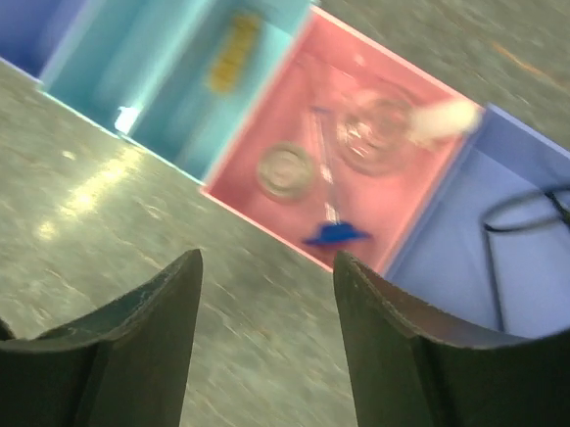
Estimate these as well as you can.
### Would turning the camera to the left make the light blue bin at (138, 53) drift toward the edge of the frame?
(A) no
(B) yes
A

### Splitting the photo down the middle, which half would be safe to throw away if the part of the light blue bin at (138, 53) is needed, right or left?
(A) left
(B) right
B

